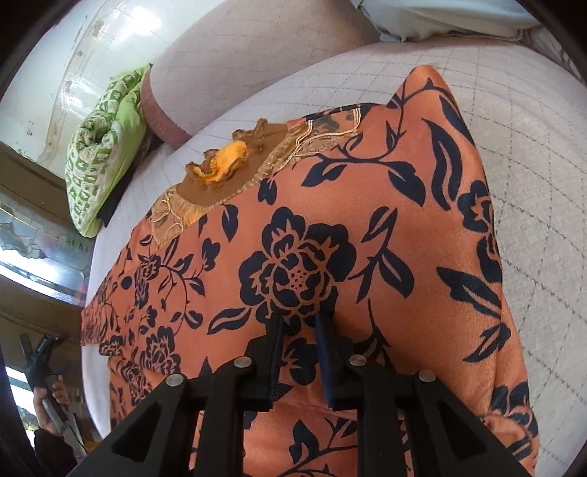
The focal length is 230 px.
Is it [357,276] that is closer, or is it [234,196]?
[357,276]

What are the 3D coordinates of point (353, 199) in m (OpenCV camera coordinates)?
(0.030, -0.031, 0.115)

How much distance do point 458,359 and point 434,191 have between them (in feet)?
0.242

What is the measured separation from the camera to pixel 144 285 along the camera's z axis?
0.210m

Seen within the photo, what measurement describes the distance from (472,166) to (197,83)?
412 millimetres

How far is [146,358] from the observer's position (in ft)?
0.574

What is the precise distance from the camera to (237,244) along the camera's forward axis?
0.495ft

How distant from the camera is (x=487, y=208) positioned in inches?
2.83

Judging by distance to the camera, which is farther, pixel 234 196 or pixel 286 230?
pixel 234 196

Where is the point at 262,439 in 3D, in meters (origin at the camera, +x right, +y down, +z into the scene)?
(-0.020, 0.106, 0.102)

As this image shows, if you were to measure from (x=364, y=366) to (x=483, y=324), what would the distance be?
2.06 inches

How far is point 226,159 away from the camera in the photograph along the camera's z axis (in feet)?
0.650

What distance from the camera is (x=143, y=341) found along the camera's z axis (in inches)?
7.30

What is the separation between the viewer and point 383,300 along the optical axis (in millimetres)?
96

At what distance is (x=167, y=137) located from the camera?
1.232 ft

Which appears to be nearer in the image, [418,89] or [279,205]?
[418,89]

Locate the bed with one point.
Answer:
[532,154]

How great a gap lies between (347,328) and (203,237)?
0.130 metres
